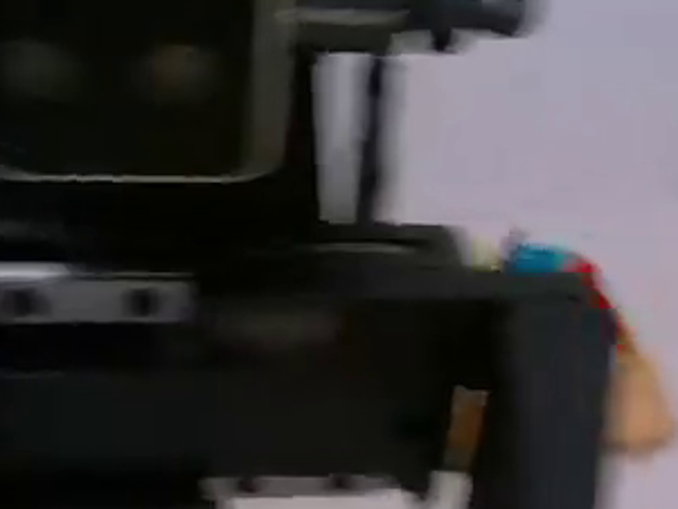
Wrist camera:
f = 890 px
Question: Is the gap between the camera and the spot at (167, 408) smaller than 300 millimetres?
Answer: yes

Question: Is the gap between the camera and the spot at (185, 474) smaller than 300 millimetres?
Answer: yes

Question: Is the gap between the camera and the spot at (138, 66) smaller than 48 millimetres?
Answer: no

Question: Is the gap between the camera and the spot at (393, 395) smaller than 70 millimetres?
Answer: no

